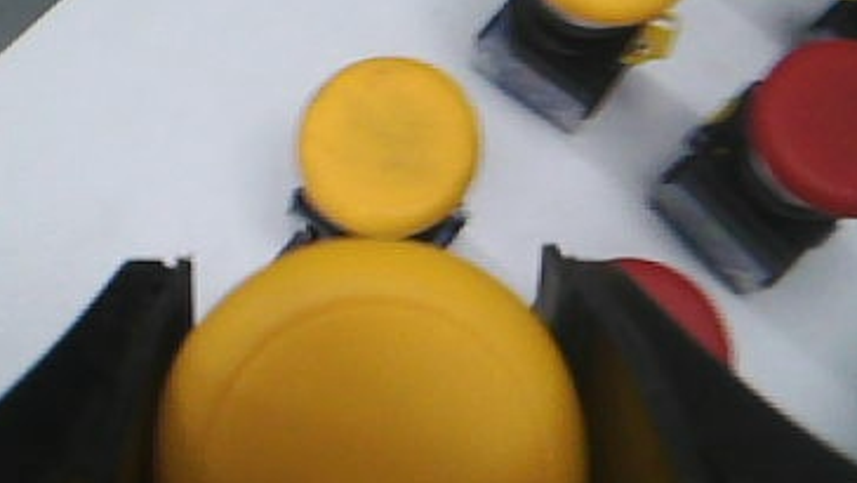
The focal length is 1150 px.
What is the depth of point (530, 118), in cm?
31.4
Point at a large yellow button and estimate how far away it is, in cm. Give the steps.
Pixel: (375, 455)
Edge pixels: (158, 464), (585, 464)
Apparent size = 585 - 158 = 427 px
Real size ≈ 3.7 cm
Depth = focal length · real size / apparent size = 1150 · 3.7 / 427 = 10.0 cm
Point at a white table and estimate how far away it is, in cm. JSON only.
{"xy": [78, 269], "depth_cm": 29.6}
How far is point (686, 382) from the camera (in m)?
0.094
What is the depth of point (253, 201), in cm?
30.4
